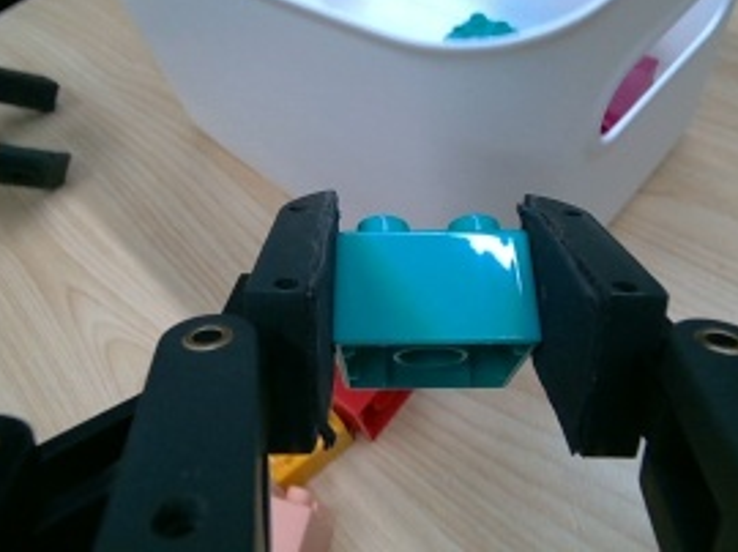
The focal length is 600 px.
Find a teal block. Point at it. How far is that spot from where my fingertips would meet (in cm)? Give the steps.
Where the fingertips would meet: at (428, 258), depth ~ 11.2 cm
Teal block: at (435, 321), depth ~ 9.4 cm
Forward = object depth - fingertip depth = 9.4 - 11.2 = -1.8 cm
Right of the fingertips ~ 0.0 cm
Down from the fingertips ~ 0.9 cm
Total distance = sqrt(forward**2 + right**2 + down**2) = sqrt((-1.8)**2 + 0.0**2 + 0.9**2) = 2.0 cm
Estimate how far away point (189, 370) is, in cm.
6.5
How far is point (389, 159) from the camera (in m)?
0.188
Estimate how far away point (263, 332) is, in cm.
7.6
